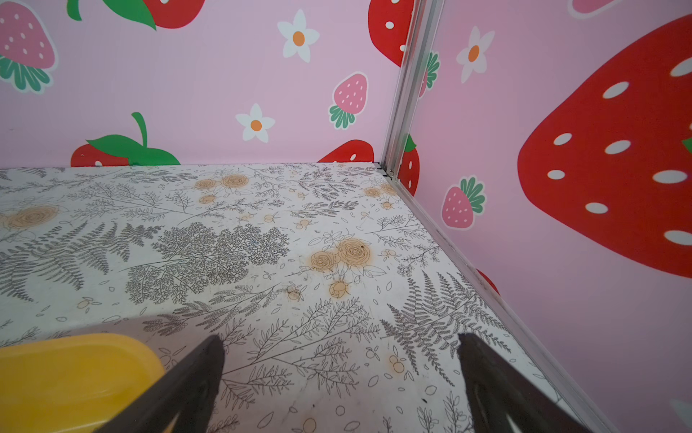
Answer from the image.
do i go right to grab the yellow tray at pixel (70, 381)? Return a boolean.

False

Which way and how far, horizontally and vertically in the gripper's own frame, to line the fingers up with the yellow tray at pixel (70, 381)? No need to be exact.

Left by 0.15 metres, down by 0.05 metres

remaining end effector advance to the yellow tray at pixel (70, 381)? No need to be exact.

About 0.02 metres

